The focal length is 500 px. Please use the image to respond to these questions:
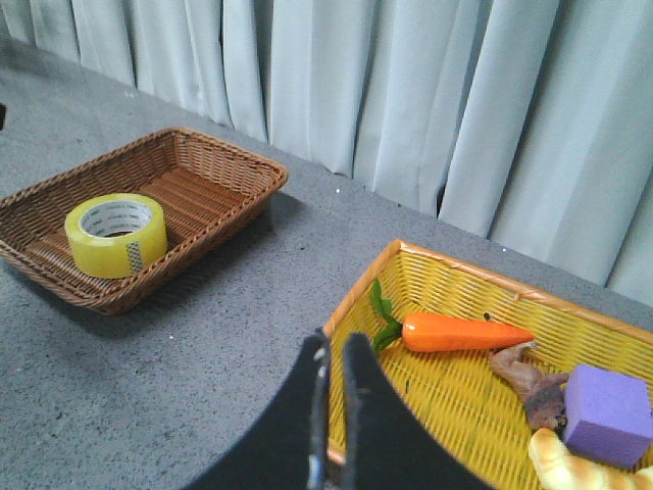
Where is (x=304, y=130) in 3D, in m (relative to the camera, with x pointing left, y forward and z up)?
(0.043, 0.834, 0.174)

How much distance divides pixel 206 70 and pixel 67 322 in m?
0.514

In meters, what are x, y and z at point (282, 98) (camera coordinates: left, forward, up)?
(0.080, 0.825, 0.224)

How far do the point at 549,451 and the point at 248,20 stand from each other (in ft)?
2.278

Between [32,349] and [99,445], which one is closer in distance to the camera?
[99,445]

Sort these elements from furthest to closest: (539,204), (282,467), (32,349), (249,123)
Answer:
(249,123)
(539,204)
(32,349)
(282,467)

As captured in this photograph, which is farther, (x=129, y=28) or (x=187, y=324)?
(x=129, y=28)

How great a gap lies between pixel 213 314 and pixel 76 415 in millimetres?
166

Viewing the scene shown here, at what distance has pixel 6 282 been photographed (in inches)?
23.35

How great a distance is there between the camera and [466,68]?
0.626 meters

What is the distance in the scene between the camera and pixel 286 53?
77.0 cm

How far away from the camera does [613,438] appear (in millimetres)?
425

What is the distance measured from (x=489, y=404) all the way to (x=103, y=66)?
1.028 meters

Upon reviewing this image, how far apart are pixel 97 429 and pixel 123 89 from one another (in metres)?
0.799

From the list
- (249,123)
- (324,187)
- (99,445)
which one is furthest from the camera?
(249,123)

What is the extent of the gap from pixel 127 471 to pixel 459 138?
1.739 feet

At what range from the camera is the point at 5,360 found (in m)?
0.506

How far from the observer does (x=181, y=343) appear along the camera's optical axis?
53.7cm

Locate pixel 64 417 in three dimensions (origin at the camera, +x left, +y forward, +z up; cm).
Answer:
(24.4, 46.2, -16.7)

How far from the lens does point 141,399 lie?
48.1 centimetres

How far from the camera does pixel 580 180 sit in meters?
0.606

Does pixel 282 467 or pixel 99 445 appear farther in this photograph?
pixel 99 445

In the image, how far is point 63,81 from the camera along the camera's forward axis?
1060mm
